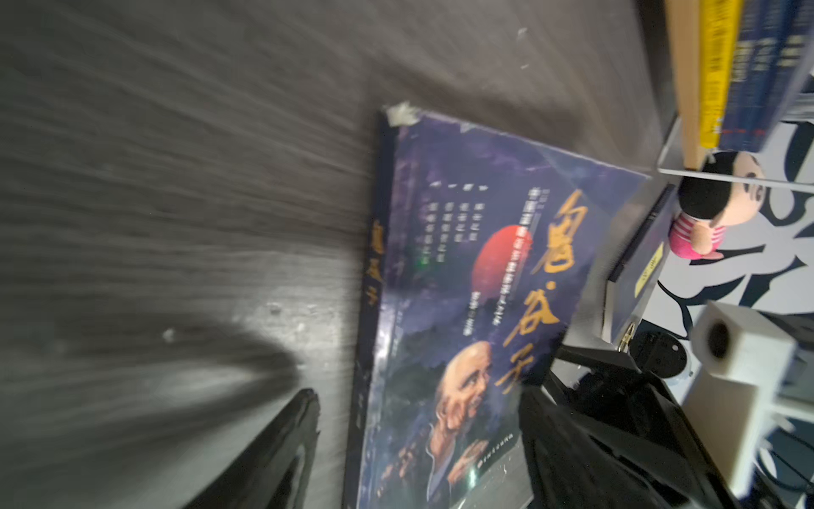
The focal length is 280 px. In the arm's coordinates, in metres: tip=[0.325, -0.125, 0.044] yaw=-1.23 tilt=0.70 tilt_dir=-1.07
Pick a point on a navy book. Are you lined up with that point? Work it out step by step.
Navy book: at (637, 267)
Where the gripper would land if lowered vertically: (381, 371)
Gap right in the image ~ 0.406 m
Gap up in the image ~ -0.084 m (measured parallel to the ground, though from here the point appears above the landing spot)
Image right, in the arm's axes = (cos(yaw), sin(yaw)) = (cos(-1.23), sin(-1.23)) = (0.334, -0.942)
Image up, in the arm's axes = (-sin(yaw), cos(yaw)) = (0.942, 0.334)
Move = gap right * image right + gap up * image up = 0.406 * (0.334, -0.942) + (-0.084) * (0.942, 0.334) = (0.056, -0.411) m
New position = tip + move = (0.325, -0.125) + (0.056, -0.411) = (0.381, -0.536) m
Length of the move = sqrt(0.056**2 + (-0.411)**2) = 0.415 m
Lined up (within 0.02 m)? 0.415 >= 0.02, so no
